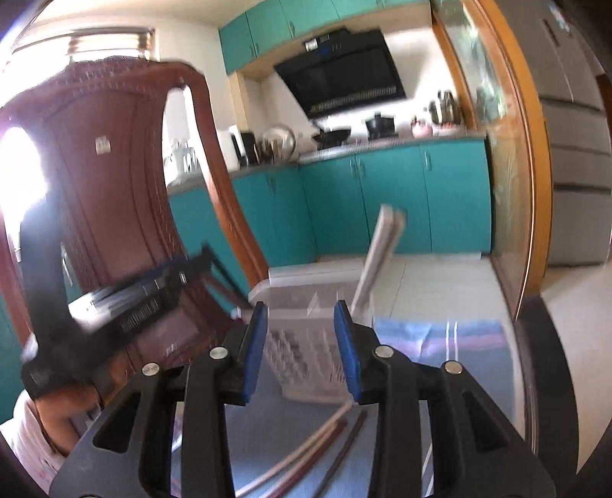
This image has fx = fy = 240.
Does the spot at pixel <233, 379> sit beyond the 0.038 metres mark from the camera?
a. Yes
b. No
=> a
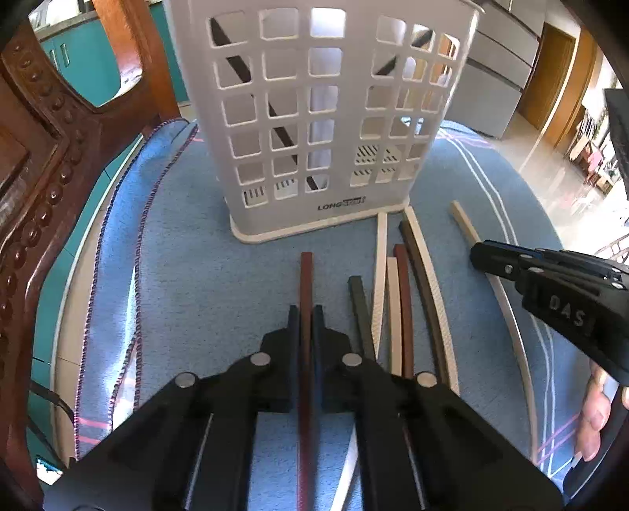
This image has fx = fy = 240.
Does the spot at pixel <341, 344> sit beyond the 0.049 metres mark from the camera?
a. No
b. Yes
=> b
